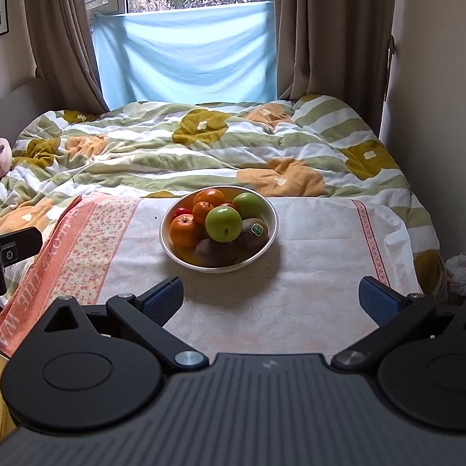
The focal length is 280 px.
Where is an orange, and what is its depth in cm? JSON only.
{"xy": [186, 230], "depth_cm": 41.8}
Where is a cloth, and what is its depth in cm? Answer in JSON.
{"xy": [320, 252], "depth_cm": 44.7}
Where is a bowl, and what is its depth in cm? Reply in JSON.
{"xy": [270, 223], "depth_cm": 46.4}
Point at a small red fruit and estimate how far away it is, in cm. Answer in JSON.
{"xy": [181, 212], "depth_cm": 46.8}
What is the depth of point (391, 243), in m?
0.45
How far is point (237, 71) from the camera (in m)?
1.48
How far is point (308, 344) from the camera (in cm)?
32.8
